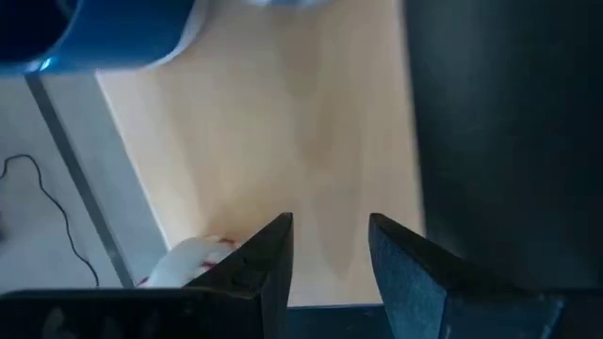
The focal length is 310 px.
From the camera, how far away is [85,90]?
1167mm

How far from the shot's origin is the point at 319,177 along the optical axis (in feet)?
0.66

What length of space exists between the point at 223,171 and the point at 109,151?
128.1cm

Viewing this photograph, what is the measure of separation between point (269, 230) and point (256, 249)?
1.3cm

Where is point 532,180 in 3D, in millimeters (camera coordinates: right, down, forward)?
(165, 6, 218)

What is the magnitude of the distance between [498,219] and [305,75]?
184mm

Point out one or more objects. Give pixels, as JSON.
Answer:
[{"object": "red-print mug", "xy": [188, 259]}]

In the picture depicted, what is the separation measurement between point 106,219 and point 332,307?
1.48 metres

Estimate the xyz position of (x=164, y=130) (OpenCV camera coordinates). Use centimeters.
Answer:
(-9.5, -2.9, 20.7)

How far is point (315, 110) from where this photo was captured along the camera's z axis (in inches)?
7.31

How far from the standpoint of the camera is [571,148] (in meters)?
0.20

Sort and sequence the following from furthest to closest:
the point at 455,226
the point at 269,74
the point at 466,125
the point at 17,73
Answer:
the point at 455,226 → the point at 466,125 → the point at 269,74 → the point at 17,73

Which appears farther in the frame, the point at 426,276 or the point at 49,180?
the point at 49,180

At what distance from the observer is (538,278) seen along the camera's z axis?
0.25 metres

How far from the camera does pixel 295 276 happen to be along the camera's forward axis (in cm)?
23.1

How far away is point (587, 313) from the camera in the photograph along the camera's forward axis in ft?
0.12

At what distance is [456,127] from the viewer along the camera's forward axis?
8.39 inches

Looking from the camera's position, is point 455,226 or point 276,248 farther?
point 455,226
